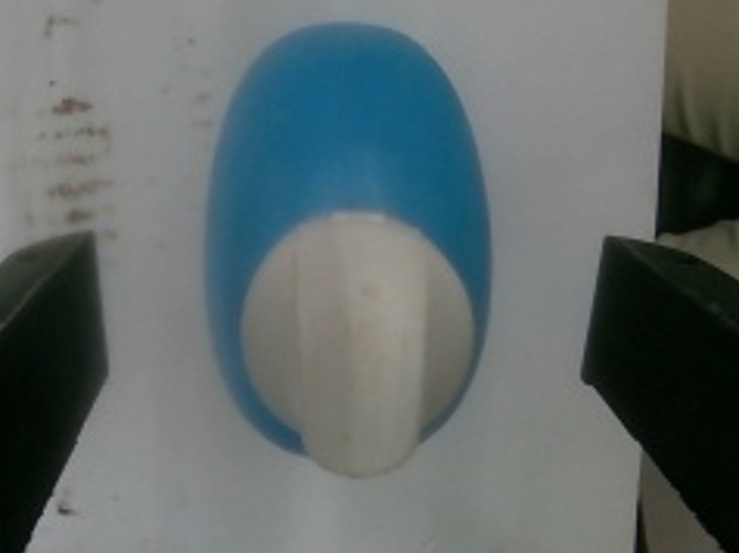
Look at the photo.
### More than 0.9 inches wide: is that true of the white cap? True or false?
True.

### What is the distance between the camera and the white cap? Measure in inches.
3.4

